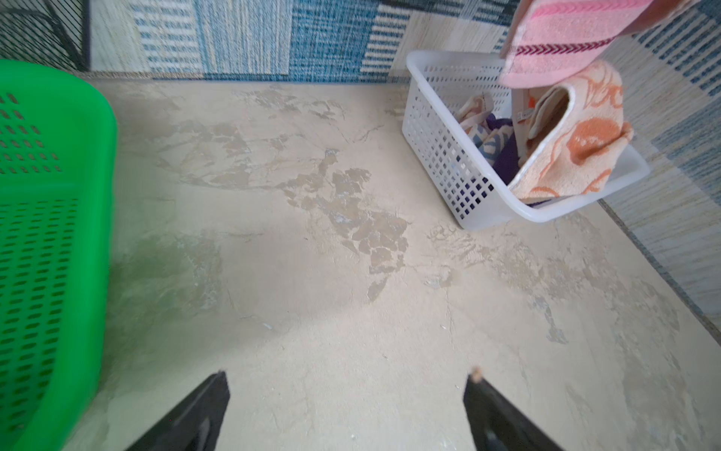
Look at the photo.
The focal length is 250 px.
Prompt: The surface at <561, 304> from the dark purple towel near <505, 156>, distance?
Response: 20.8cm

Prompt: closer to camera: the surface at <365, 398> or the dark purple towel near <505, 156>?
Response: the surface at <365, 398>

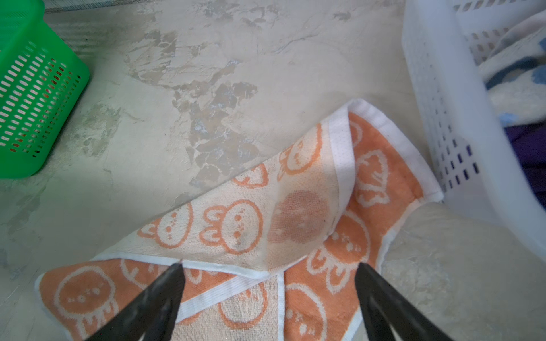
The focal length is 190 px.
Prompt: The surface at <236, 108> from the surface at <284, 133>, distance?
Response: 7.5cm

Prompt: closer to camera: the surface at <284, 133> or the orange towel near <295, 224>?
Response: the orange towel near <295, 224>

